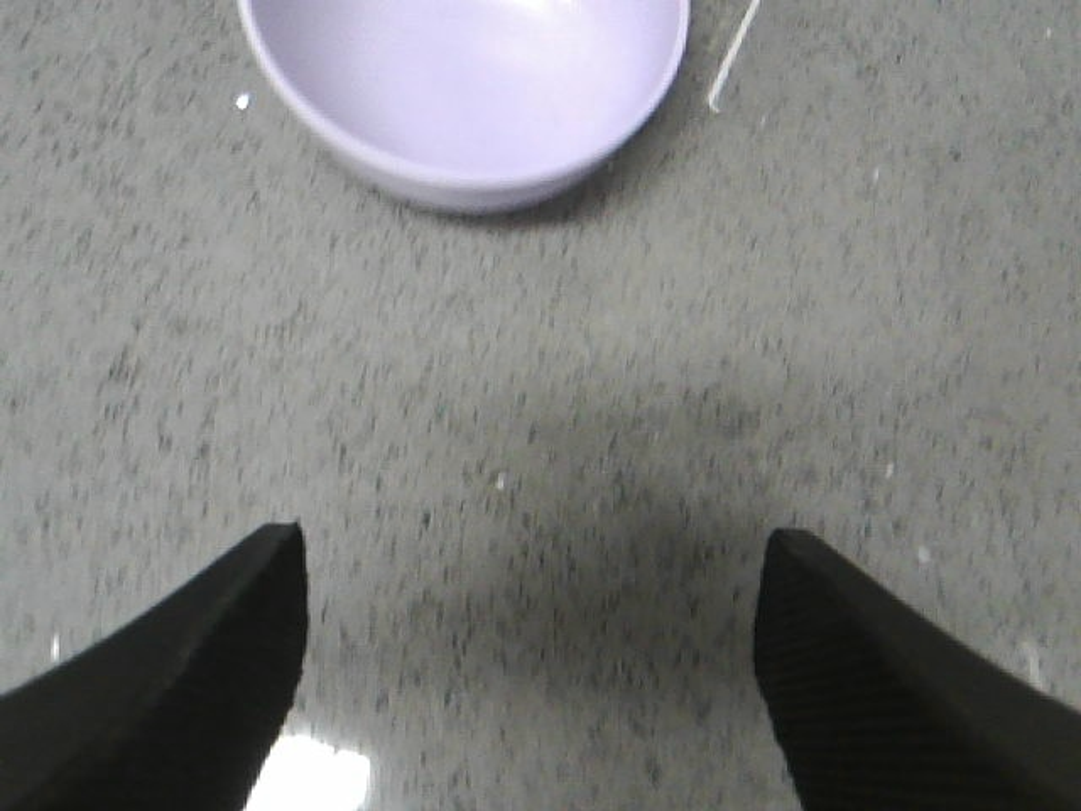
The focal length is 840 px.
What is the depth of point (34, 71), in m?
0.292
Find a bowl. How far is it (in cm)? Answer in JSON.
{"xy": [463, 105], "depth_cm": 29.9}
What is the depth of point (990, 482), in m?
0.292
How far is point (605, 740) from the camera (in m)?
0.252
